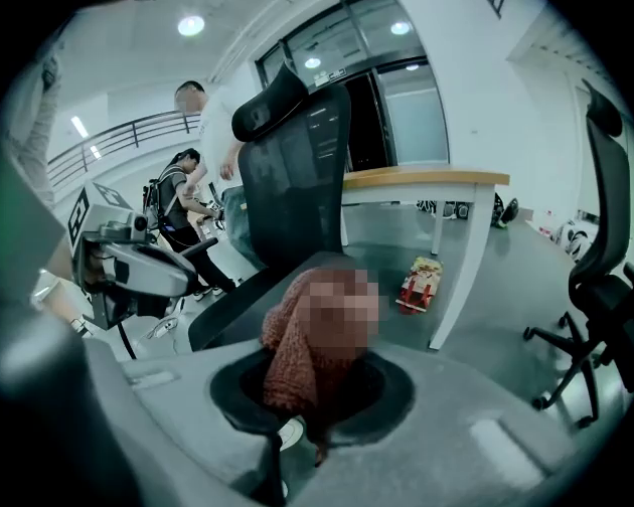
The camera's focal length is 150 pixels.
Do you see a wooden-topped table anywhere? -> yes
How far into the scene is the red package, counting from the camera? Answer in a sentence. -> Its depth is about 781 mm.
Tell me the distance from the viewpoint to the armrest seen at (233,299). Tell me briefly. -> Around 557 mm.
